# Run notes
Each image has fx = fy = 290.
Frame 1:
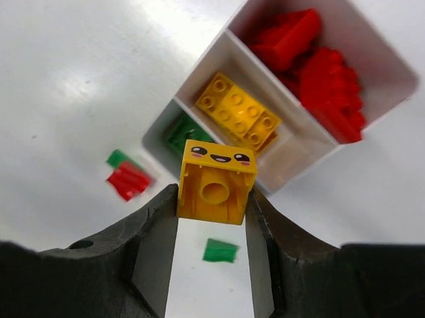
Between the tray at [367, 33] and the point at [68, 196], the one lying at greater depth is the point at [68, 196].
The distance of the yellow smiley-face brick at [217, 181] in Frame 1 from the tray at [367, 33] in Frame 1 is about 105 millimeters.
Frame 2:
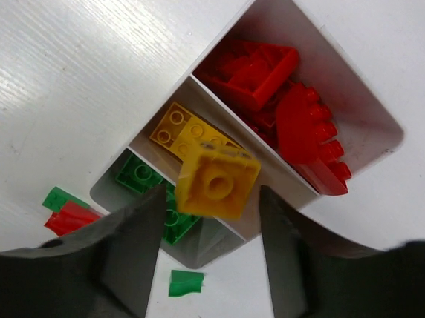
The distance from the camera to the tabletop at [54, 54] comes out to 225 millimeters.
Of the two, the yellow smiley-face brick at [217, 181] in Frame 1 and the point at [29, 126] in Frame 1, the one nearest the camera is the yellow smiley-face brick at [217, 181] in Frame 1.
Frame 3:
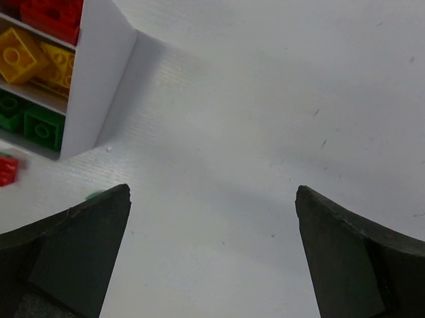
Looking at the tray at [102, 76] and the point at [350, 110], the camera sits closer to the tray at [102, 76].
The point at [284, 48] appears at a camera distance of 309 millimeters.
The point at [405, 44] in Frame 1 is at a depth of 254 millimeters.
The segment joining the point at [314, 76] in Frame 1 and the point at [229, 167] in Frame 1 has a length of 87 millimeters.
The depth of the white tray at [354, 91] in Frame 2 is 133 millimeters.
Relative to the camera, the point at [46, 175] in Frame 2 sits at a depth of 246 millimeters.
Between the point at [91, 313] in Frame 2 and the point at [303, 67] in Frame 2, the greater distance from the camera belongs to the point at [303, 67] in Frame 2.
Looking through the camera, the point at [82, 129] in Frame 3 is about 270 millimeters away.
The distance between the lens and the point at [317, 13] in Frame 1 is 162 millimeters.
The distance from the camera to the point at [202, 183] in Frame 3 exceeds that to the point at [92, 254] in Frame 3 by 223 millimeters.
